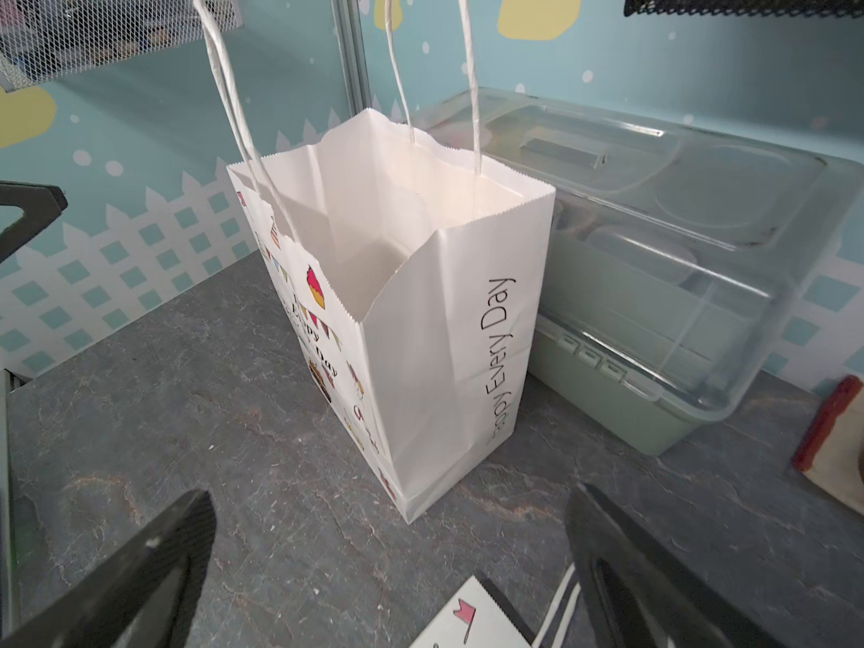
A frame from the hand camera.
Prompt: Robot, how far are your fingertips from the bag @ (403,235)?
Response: 31.2 centimeters

